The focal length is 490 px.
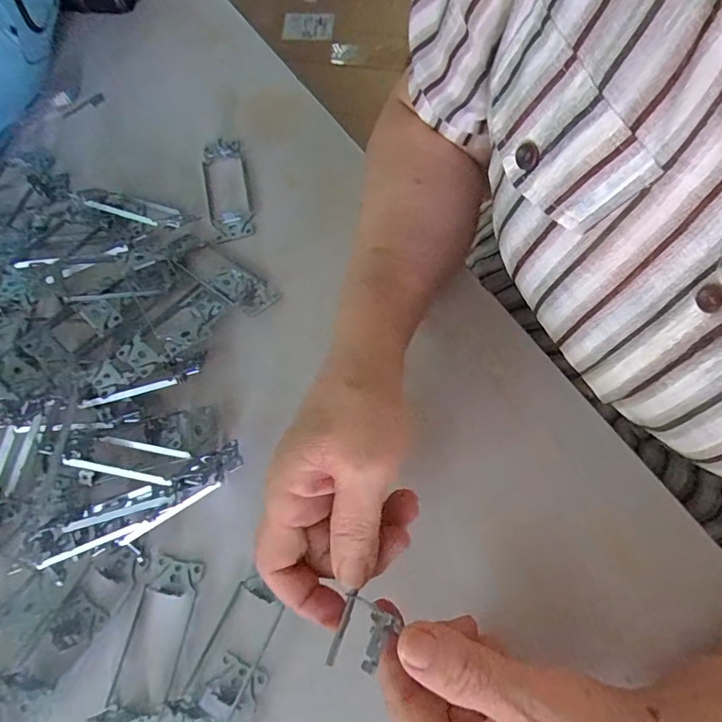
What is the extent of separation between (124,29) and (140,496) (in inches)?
19.38

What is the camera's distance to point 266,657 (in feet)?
1.003

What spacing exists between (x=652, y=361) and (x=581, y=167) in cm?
10.0

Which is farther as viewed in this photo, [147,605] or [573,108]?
[147,605]

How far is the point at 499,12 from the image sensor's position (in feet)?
0.803

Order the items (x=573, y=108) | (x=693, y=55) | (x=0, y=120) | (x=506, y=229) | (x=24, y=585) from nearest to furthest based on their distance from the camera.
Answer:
(x=693, y=55) < (x=573, y=108) < (x=506, y=229) < (x=24, y=585) < (x=0, y=120)

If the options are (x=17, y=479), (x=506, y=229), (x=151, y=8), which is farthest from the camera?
(x=151, y=8)

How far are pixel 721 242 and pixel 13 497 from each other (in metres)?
0.447

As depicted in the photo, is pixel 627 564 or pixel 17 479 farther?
pixel 17 479

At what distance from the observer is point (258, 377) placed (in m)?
0.371

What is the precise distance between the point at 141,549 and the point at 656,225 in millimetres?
358

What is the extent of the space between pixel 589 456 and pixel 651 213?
175 mm

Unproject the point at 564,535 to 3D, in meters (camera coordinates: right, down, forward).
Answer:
(0.135, 0.115, 0.316)

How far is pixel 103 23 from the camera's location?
1.702ft

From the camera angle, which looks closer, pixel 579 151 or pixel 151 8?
pixel 579 151

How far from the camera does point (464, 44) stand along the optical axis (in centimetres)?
27.7

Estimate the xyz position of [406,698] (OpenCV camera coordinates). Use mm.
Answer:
(22, 160, 232)

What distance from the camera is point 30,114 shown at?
0.468 m

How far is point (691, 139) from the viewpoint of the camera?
0.192 m

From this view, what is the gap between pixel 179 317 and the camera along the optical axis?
0.385 meters

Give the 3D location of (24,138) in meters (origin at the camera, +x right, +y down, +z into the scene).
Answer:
(-0.308, -0.204, 0.467)

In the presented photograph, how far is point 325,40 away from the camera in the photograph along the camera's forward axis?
3.405 feet

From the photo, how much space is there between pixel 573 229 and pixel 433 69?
0.154 m
